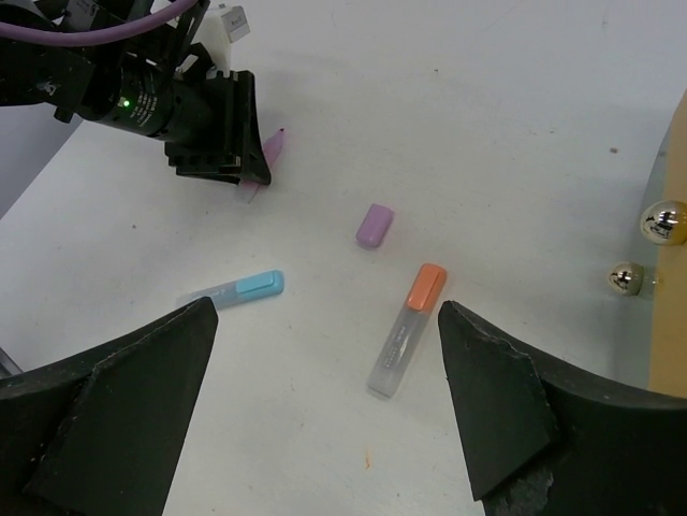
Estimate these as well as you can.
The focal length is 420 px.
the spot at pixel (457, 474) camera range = 0.309 meters
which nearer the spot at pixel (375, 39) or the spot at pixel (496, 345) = The spot at pixel (496, 345)
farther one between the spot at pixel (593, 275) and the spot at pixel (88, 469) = The spot at pixel (593, 275)
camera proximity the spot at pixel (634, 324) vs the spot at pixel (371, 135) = The spot at pixel (634, 324)
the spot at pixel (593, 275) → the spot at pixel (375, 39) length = 0.387 meters
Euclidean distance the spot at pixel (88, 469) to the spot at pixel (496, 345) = 0.090 meters
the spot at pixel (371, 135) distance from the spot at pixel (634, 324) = 0.306 meters
